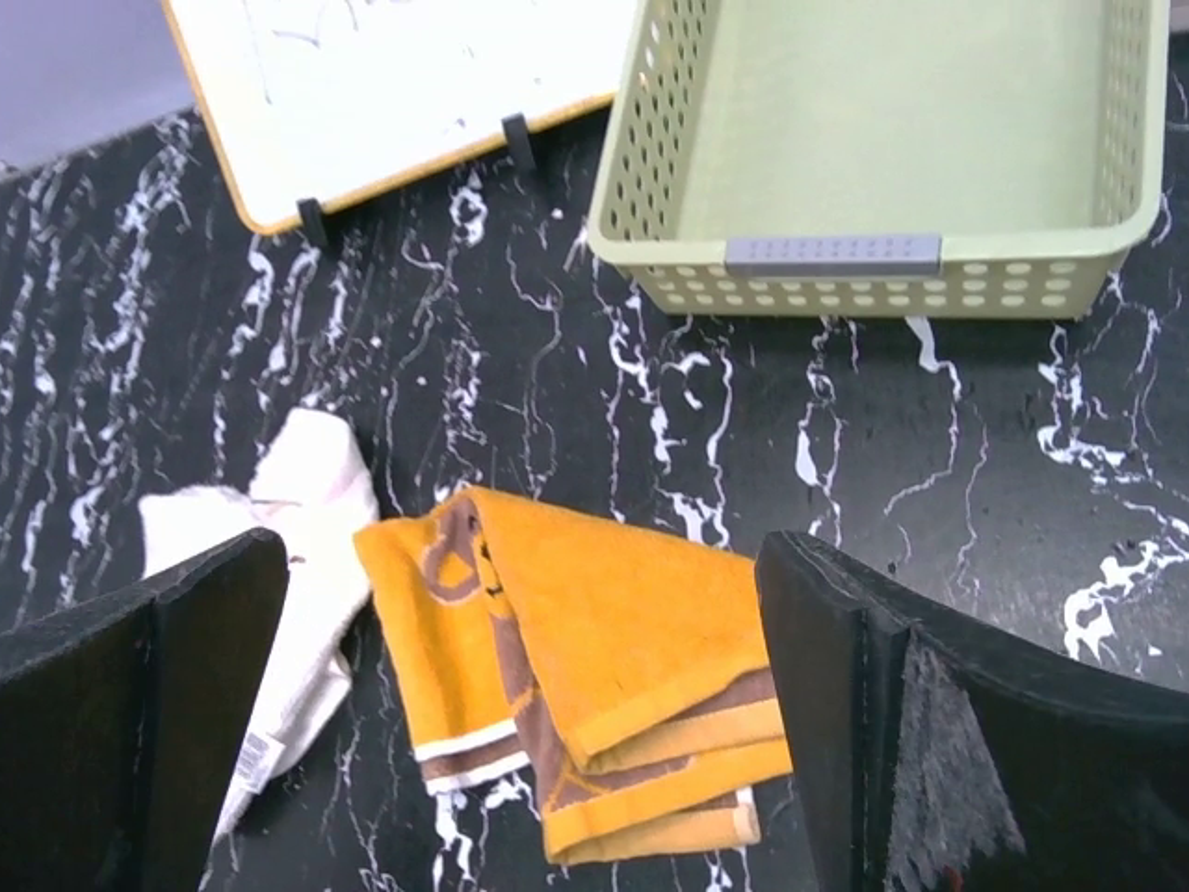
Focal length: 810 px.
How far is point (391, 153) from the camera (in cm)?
49.2
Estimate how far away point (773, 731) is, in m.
0.326
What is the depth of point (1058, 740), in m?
0.062
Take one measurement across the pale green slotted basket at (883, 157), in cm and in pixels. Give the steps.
Actual size ≈ 20.9 cm
Edges: (602, 158), (1162, 158)
Apparent size = 1162 - 602 = 560 px
